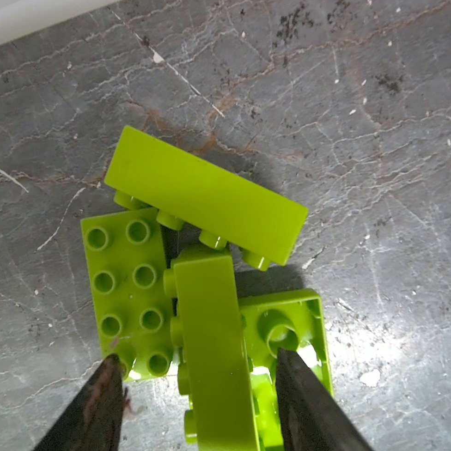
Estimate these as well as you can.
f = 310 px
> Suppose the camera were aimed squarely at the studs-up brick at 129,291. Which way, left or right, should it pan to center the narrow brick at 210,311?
Right.
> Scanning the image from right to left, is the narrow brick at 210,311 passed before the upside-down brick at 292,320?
No.
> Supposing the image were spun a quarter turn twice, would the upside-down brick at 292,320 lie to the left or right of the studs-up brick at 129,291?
Left.
